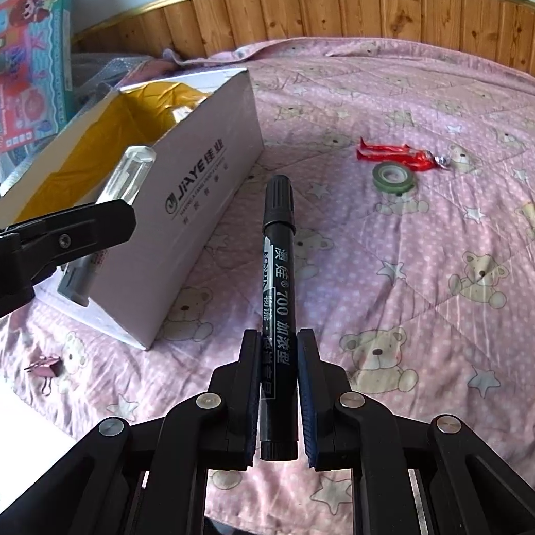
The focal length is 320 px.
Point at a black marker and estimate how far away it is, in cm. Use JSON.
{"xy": [277, 411], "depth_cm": 10.4}
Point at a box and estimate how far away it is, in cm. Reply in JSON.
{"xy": [179, 204], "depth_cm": 26.7}
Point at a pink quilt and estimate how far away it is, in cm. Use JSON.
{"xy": [517, 295], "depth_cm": 22.6}
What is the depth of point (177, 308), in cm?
27.8
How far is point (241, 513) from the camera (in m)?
0.162
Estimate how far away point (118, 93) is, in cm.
39.7
